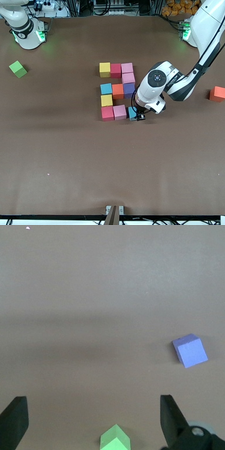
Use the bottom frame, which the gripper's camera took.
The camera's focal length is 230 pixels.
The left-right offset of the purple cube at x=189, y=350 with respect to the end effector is 0.209 m to the right.
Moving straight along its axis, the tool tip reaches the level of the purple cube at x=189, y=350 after 0.374 m.
